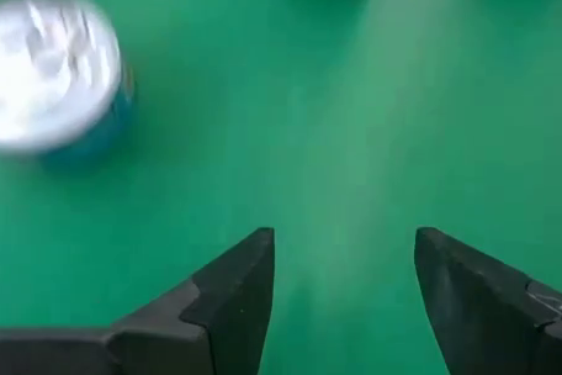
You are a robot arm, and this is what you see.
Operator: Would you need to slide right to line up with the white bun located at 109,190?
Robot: I don't see the white bun anywhere in the frame.
